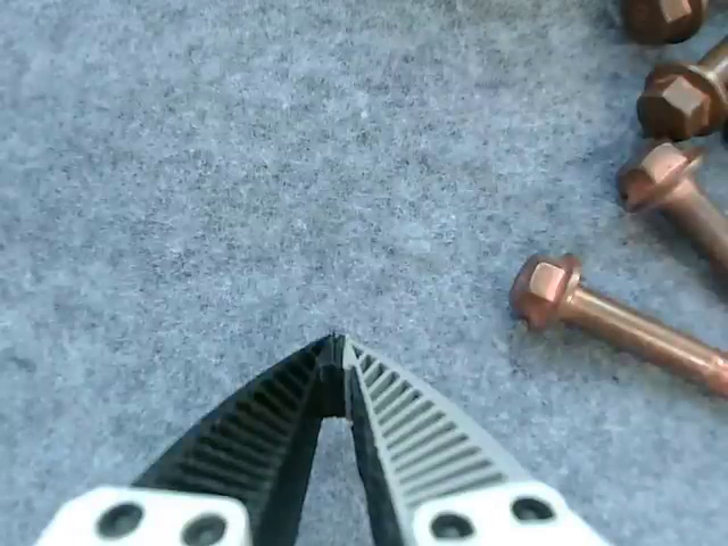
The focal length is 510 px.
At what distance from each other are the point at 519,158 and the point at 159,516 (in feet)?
0.373

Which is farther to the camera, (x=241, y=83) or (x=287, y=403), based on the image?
(x=241, y=83)

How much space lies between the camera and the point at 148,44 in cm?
14.4

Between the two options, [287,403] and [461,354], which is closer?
[287,403]

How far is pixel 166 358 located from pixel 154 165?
0.053m

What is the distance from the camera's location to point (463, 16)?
137 millimetres

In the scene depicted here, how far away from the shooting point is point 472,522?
0.071 metres

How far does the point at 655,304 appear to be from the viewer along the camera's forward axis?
0.129m

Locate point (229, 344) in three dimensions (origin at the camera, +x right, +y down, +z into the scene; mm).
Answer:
(-37, 20, 140)

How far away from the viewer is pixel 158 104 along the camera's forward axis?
14.2 cm

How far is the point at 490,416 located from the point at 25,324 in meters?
0.130

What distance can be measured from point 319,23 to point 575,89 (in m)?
0.070

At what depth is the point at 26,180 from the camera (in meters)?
0.145

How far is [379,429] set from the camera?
0.302 feet

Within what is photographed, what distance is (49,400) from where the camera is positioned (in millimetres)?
143

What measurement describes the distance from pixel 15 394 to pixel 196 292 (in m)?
0.059

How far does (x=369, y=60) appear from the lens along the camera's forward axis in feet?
0.454

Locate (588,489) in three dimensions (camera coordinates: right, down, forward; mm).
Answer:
(56, 54, 128)

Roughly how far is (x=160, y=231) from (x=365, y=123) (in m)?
0.064

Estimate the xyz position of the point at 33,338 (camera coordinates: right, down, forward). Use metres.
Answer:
(-0.093, 0.019, 0.144)
